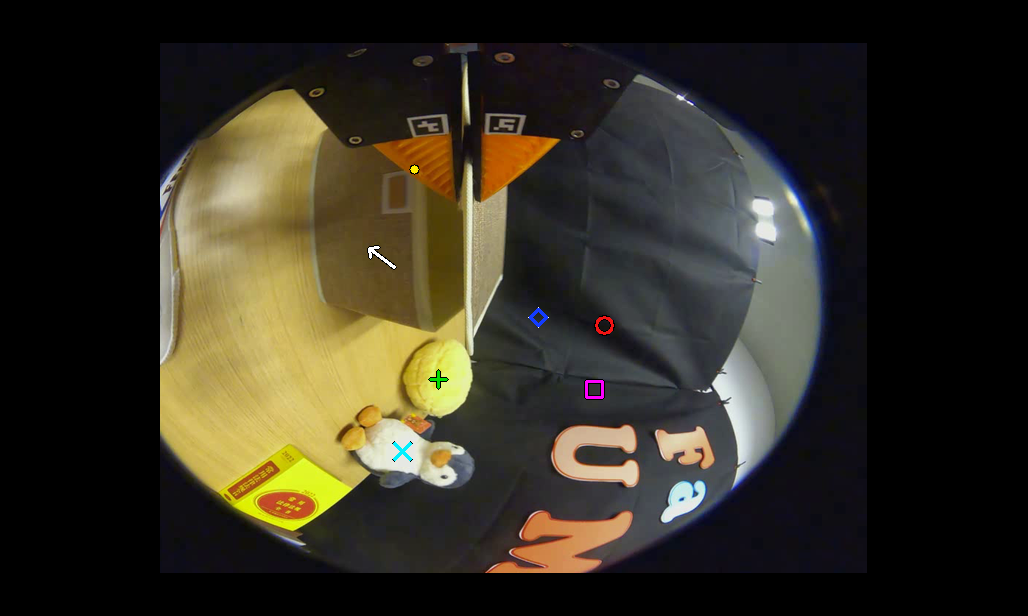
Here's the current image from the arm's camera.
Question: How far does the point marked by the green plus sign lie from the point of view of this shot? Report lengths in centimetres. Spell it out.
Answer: Forty-three centimetres

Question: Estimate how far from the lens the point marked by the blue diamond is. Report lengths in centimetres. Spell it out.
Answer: One hundred four centimetres

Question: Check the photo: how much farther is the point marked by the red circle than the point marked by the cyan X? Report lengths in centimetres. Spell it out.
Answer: Sixty-nine centimetres

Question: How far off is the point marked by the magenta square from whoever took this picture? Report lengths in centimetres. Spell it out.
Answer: Ninety-nine centimetres

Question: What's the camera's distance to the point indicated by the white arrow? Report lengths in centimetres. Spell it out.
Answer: Eighteen centimetres

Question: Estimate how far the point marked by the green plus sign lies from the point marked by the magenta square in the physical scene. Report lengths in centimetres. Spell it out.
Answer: Eighty-one centimetres

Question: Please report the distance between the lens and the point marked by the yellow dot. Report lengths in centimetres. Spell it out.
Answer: Nine centimetres

